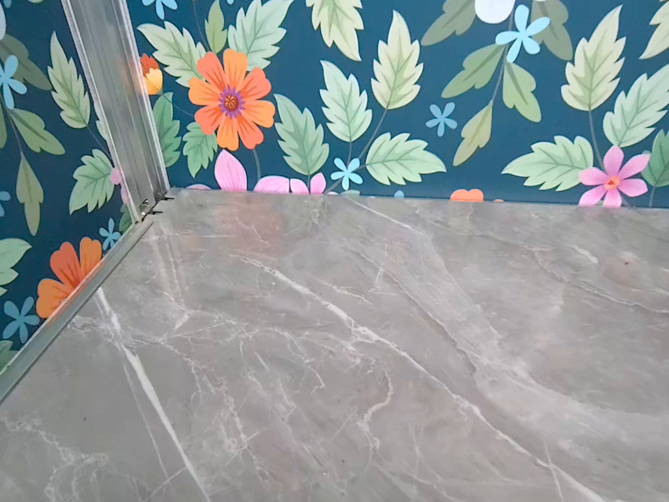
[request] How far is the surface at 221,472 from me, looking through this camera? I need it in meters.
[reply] About 0.200 m.
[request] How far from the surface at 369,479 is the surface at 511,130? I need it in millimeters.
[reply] About 343 mm.
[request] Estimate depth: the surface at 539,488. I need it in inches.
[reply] About 7.6 in.
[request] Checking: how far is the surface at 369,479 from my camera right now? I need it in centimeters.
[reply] About 19.7 cm.
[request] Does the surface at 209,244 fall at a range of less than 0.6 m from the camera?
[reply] Yes.
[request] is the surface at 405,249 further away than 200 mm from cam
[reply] Yes.
